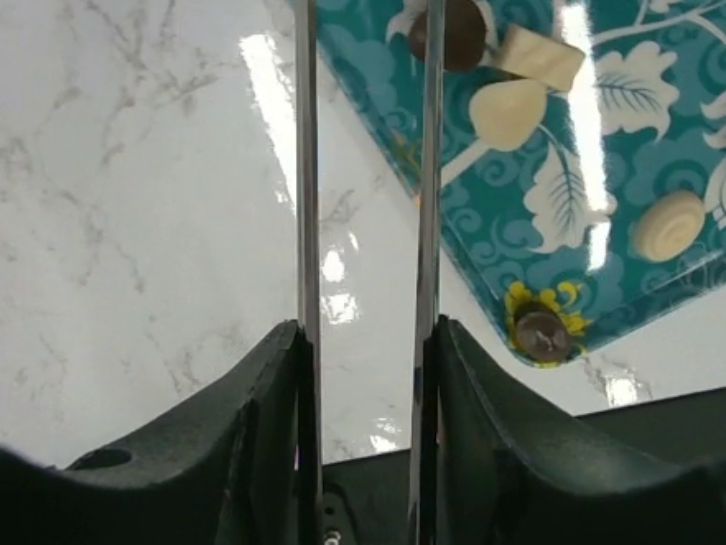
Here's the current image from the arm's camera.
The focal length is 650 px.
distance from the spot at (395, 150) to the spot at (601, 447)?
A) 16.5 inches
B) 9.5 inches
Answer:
B
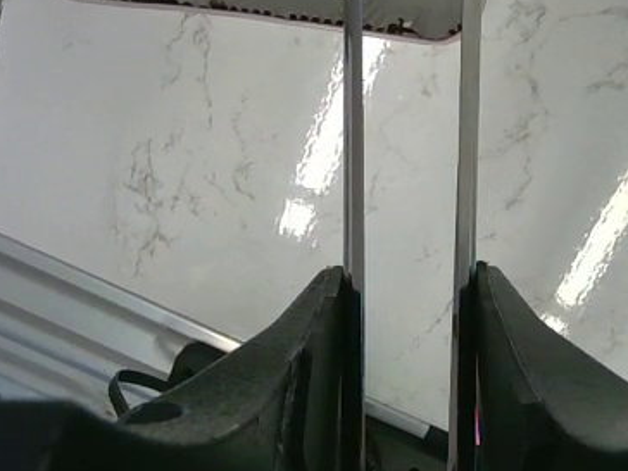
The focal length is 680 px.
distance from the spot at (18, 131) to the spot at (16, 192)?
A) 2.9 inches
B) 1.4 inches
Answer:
B
